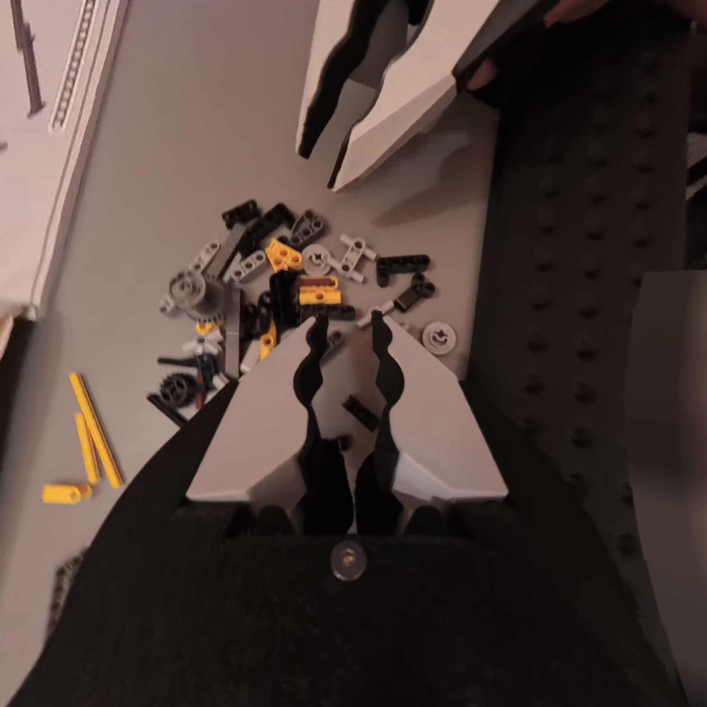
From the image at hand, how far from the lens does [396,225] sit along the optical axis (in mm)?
184

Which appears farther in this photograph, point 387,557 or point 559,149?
point 559,149

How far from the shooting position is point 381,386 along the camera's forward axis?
0.365 feet

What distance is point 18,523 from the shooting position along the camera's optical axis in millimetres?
167

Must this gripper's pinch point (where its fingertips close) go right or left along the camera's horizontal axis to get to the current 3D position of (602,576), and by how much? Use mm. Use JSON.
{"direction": "right", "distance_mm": 43}

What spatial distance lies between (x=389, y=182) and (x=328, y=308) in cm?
9.2

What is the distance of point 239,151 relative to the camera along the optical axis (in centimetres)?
19.6

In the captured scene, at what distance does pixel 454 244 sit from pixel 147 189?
20.1cm

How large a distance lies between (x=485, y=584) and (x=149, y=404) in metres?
0.190

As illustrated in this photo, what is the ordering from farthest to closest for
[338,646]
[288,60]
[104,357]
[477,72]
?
[288,60] > [104,357] > [477,72] > [338,646]

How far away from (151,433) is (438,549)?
179mm

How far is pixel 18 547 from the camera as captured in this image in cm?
16.5

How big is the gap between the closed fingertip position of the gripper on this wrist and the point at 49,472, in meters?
0.195

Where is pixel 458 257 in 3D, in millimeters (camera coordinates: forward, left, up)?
(180, -64, 58)

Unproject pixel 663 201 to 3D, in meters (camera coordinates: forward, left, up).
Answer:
(0.157, -0.164, 0.080)

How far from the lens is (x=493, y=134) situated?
0.191 m

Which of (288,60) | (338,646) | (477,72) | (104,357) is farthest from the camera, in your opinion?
(288,60)

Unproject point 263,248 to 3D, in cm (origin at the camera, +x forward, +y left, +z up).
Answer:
(18.6, 5.7, 6.6)

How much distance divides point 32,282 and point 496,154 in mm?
298

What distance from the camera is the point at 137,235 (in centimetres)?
19.0

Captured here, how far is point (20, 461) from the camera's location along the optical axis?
0.565 ft

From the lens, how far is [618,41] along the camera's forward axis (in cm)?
17.3

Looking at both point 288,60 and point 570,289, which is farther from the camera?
point 288,60

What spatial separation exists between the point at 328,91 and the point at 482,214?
0.354ft

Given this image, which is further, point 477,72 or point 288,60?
point 288,60

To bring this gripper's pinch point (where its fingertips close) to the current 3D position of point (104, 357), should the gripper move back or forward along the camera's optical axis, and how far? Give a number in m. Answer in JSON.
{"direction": "forward", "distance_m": 0.027}

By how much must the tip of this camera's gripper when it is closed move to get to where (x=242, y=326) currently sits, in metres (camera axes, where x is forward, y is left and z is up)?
(0.021, 0.065, 0.001)
